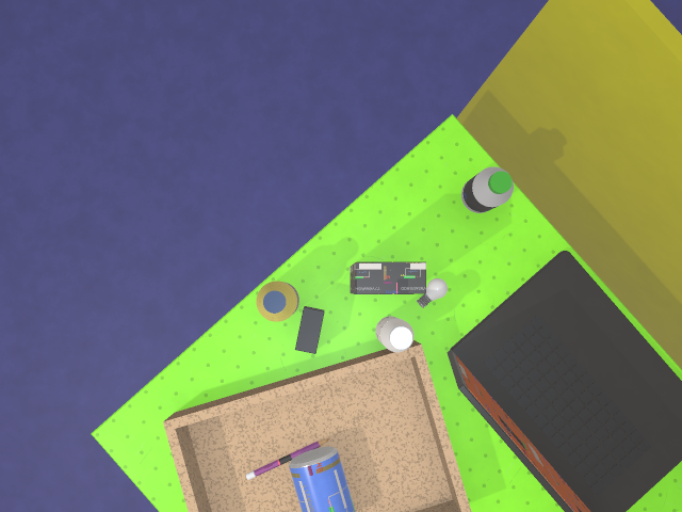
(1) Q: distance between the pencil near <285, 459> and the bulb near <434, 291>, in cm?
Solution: 33.5
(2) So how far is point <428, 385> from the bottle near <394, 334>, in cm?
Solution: 11.9
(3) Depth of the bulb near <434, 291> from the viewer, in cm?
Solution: 102.2
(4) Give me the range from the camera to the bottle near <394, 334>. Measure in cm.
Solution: 90.0
